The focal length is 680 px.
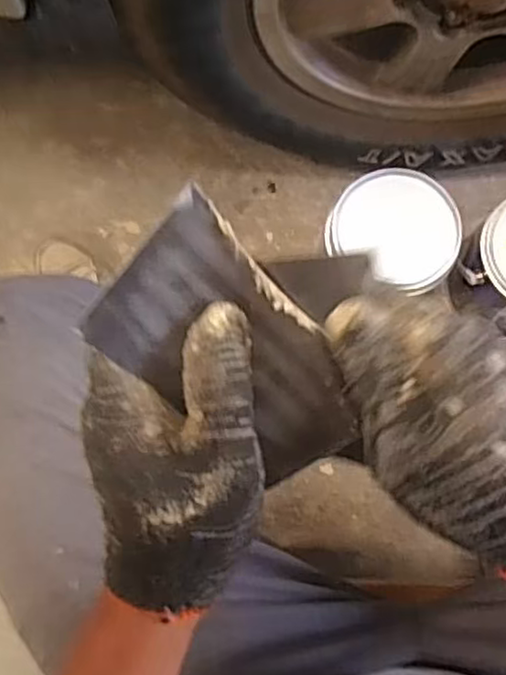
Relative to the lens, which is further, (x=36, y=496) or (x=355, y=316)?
(x=36, y=496)

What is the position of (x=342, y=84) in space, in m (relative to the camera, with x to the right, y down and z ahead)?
(0.100, -0.286, 0.772)

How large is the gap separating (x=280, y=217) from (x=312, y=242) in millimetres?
56

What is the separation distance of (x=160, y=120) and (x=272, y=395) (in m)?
0.750

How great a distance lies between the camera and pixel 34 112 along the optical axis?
0.955 m

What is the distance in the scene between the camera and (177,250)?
261mm

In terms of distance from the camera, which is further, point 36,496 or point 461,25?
point 461,25

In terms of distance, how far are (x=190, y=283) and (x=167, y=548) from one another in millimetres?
104

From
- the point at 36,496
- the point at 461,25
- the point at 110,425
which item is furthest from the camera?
the point at 461,25

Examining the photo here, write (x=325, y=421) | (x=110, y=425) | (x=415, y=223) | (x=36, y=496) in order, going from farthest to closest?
(x=415, y=223) → (x=36, y=496) → (x=325, y=421) → (x=110, y=425)

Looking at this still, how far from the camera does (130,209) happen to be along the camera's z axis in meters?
0.949

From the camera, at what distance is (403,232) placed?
2.510 ft

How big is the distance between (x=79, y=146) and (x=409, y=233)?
489mm

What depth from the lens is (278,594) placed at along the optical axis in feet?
1.499

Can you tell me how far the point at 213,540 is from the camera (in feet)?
0.873

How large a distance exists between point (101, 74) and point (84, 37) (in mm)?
58

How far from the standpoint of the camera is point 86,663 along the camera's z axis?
0.943 feet

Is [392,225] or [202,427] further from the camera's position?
[392,225]

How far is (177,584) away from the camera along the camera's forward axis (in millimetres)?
272

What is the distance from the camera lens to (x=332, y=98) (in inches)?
30.67

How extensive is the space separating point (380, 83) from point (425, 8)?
0.417 ft

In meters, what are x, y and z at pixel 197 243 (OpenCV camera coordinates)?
(-0.022, -0.036, 0.263)

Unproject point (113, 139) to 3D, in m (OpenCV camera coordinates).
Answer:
(-0.198, -0.279, 0.950)
